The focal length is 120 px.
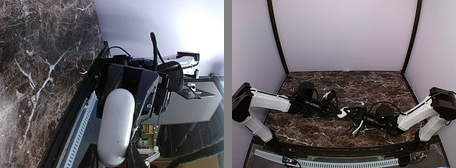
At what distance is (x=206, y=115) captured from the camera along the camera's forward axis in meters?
1.166

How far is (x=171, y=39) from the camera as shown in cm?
59.3

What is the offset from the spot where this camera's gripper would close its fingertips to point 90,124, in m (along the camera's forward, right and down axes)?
(0.339, -0.071, 0.097)

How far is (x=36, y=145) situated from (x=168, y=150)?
542.6cm

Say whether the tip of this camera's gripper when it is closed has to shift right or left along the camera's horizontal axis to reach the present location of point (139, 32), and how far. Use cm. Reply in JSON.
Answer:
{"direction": "right", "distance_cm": 16.6}

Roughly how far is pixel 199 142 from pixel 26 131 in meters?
4.211

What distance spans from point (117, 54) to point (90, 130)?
0.489 meters

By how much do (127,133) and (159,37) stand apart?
66.2 cm

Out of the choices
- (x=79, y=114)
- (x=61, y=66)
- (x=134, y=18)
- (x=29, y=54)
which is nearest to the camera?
(x=29, y=54)

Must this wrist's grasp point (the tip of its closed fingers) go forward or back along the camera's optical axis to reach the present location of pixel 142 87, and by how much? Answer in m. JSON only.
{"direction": "forward", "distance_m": 0.028}

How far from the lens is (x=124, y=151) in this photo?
0.076 m

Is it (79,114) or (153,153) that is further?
(153,153)

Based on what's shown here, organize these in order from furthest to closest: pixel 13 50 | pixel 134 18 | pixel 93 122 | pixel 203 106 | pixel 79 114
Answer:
pixel 203 106, pixel 134 18, pixel 93 122, pixel 79 114, pixel 13 50

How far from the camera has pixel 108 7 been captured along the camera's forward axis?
1.810ft

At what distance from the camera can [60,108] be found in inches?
10.78

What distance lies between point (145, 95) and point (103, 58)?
1.488 ft

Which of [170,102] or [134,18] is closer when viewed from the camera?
[134,18]

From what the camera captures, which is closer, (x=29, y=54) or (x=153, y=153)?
(x=29, y=54)

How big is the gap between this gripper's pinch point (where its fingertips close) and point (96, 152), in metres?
0.018

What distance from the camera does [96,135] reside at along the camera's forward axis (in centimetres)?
47.2

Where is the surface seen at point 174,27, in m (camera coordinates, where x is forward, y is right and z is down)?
(0.544, 0.362, -0.315)

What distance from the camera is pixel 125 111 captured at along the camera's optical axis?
0.274 ft

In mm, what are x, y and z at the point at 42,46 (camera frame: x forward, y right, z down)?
(216, -139, -80)

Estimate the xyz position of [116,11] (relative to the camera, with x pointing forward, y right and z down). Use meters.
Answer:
(0.563, 0.038, -0.390)

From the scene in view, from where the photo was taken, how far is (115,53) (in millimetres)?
730

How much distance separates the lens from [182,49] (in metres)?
0.609
